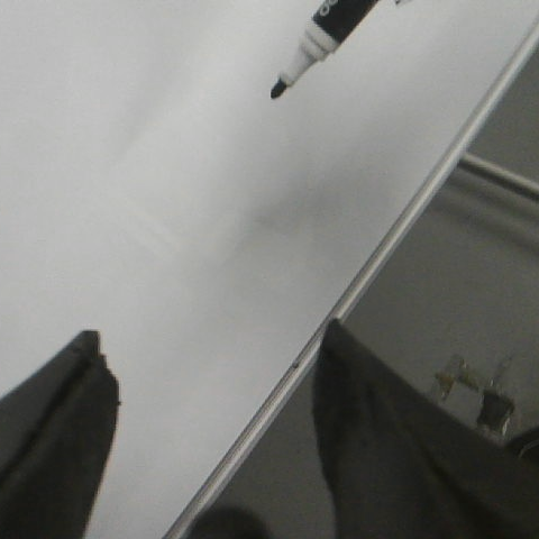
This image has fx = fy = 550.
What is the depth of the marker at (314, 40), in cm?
18.3
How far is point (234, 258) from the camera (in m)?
0.371
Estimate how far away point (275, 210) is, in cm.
38.1
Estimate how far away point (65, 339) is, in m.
0.319
